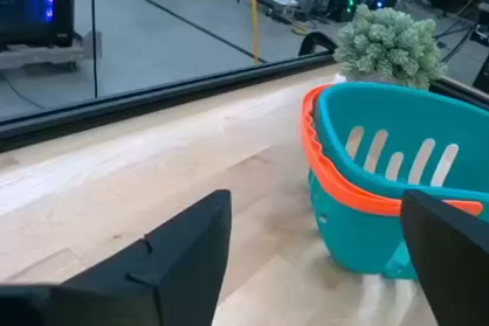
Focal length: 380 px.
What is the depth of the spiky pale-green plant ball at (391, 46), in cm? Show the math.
Physical size: about 12.8 cm
Endpoints: (340, 39), (438, 53)
Size in pixels = sqrt((438 - 340)^2 + (53 - 39)^2) = 99 px
Depth = focal length * physical size / size in pixels = 380 * 12.8 / 99 = 49.1 cm
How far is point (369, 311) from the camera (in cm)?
25.6
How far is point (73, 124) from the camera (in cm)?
33.5
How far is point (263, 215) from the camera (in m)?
0.309
